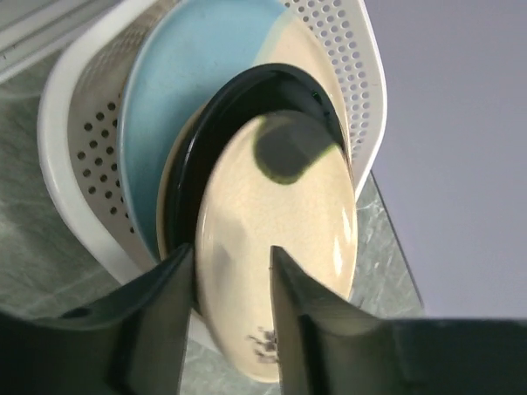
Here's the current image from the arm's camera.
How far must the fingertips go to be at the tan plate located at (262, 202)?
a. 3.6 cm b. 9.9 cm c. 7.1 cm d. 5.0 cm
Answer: a
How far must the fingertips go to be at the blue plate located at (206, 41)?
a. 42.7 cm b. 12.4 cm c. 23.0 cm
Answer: b
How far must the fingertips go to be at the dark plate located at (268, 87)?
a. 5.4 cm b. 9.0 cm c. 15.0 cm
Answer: b
